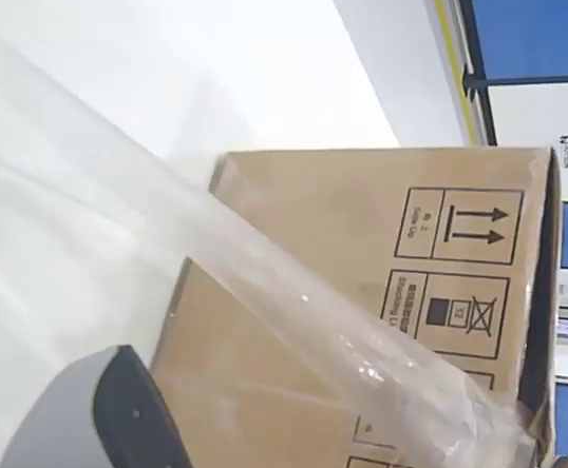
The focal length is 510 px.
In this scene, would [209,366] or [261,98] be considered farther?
[261,98]

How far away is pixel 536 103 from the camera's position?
297.9cm

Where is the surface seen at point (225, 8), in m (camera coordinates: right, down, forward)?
(-0.027, -0.108, 0.287)

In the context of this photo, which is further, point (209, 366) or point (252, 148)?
point (252, 148)

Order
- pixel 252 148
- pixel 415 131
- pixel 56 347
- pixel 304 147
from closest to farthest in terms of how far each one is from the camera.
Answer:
pixel 56 347 → pixel 252 148 → pixel 304 147 → pixel 415 131

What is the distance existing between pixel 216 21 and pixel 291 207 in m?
0.10

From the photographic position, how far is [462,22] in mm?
2724

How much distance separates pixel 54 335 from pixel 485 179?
177 mm

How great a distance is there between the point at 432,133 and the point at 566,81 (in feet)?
2.96

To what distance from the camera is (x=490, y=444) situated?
0.15 m

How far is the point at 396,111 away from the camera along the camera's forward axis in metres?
2.14

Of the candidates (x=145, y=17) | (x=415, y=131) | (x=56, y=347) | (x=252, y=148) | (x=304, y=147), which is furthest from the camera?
(x=415, y=131)

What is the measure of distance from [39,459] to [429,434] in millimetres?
108

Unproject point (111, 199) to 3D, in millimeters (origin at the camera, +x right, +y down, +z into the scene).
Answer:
(-68, -12, 227)

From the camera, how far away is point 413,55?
2256mm

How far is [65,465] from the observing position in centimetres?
8.5

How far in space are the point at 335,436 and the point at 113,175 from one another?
137mm

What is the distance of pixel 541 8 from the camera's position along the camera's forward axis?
2.47 metres

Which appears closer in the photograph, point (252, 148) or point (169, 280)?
point (169, 280)

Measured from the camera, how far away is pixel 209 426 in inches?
8.15

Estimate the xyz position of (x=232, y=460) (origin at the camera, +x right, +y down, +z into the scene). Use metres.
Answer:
(-0.022, 0.088, 0.194)

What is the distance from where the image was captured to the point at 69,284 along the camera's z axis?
8.27 inches
